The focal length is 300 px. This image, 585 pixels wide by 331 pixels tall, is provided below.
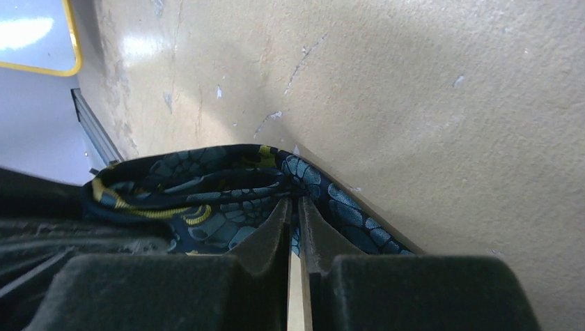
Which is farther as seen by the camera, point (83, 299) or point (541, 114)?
point (541, 114)

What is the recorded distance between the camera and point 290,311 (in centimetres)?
20.6

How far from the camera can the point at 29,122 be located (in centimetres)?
53.0

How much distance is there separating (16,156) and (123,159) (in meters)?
0.282

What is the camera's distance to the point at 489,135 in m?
0.085

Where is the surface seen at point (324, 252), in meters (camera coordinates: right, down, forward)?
(0.008, 0.023, 0.079)

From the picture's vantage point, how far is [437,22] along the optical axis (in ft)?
0.286

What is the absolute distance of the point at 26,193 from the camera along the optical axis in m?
0.114

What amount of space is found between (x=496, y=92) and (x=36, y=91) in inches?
25.60

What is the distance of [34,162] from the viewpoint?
57.6 cm

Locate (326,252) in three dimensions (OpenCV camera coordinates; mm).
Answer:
(9, 23, 79)

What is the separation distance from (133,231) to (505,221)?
0.133 meters

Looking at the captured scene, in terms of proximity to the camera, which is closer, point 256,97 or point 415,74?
point 415,74

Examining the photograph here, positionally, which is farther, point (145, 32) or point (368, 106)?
point (145, 32)

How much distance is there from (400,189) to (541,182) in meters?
0.043

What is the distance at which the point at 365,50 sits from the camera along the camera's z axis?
107mm

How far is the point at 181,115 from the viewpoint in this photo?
23.9 cm

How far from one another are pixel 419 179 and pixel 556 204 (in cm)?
3.8

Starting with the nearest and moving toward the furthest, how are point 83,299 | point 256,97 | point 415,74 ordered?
1. point 83,299
2. point 415,74
3. point 256,97

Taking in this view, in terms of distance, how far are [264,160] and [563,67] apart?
11.3cm

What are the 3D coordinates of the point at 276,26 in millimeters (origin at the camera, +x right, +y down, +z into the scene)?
(-7, -62, 135)

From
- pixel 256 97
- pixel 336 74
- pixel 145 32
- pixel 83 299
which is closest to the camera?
pixel 83 299

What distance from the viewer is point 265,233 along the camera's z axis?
0.095 m
